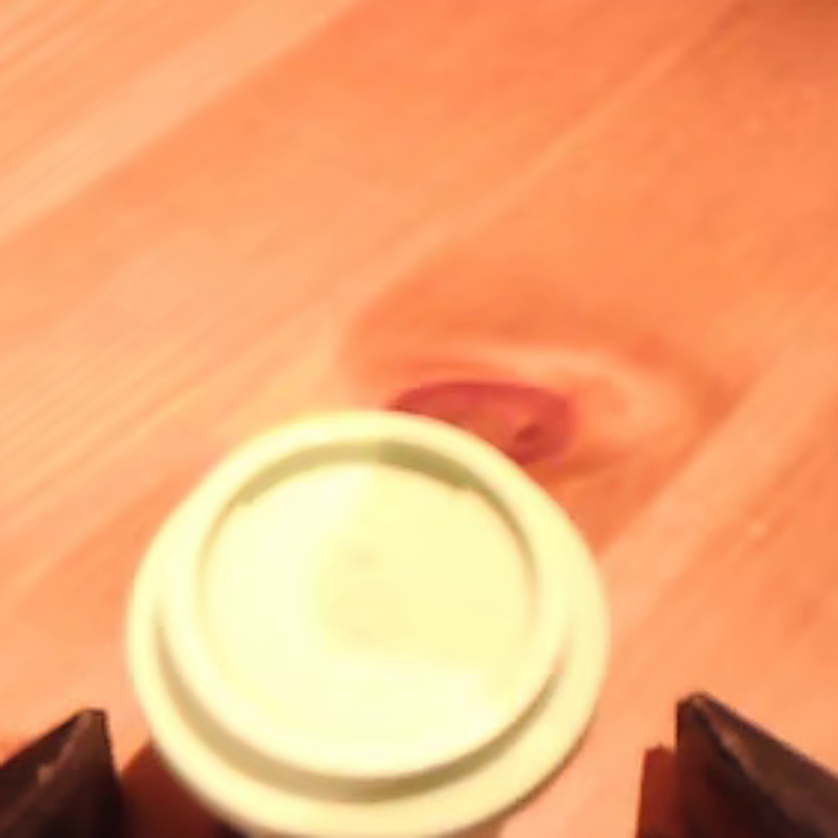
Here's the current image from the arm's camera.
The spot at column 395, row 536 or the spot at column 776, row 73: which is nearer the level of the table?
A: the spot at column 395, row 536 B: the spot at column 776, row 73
B

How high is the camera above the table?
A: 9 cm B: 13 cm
B

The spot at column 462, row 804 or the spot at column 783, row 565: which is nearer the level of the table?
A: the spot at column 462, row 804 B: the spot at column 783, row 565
B

